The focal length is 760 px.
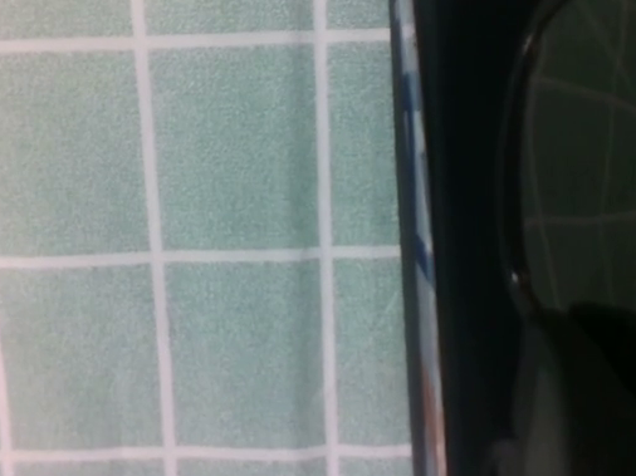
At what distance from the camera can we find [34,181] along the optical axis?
8.54 inches

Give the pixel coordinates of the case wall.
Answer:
[410,230]

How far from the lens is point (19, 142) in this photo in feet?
0.710

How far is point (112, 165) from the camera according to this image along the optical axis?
8.41 inches

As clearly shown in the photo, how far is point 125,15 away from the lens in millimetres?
210

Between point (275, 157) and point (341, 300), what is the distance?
0.148 feet

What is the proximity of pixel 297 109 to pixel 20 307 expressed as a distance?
0.100m

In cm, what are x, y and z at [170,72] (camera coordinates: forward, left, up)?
(21.0, 4.1, 4.6)

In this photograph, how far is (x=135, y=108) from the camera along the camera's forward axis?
0.212 m

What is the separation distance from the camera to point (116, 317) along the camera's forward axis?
0.220 metres

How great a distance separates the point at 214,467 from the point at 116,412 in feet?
0.109

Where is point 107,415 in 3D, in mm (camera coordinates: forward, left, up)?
(227, 62, -52)

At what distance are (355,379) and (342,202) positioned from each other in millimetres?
53

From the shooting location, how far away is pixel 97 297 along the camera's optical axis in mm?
219

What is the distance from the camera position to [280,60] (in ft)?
0.681
